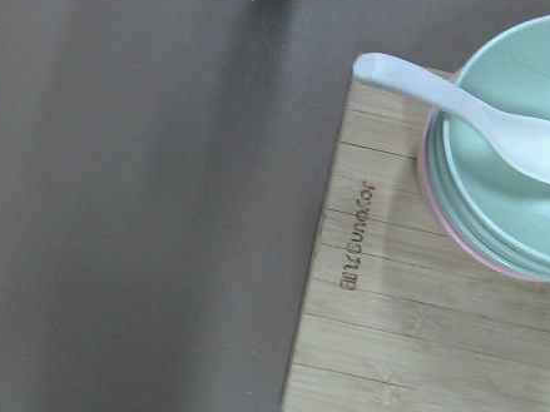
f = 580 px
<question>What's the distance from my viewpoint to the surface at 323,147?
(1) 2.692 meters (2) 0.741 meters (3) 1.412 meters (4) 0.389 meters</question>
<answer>4</answer>
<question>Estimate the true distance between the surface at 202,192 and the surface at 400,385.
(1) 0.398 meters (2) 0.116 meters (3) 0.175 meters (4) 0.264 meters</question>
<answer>3</answer>
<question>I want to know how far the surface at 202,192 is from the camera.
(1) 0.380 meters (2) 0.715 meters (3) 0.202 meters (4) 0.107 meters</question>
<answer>1</answer>
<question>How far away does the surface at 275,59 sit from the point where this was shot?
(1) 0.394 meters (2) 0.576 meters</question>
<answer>1</answer>
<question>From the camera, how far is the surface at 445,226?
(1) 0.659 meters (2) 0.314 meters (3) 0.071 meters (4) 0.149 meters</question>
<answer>2</answer>
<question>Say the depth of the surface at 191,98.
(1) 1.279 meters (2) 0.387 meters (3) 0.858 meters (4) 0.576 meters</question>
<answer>2</answer>
